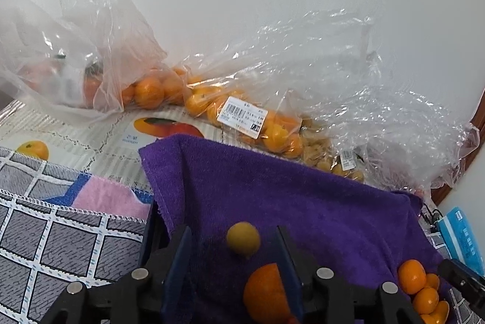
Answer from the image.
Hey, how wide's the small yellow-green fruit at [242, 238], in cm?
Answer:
Approximately 2.5 centimetres
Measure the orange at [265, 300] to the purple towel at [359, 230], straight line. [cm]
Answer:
Approximately 17.1 centimetres
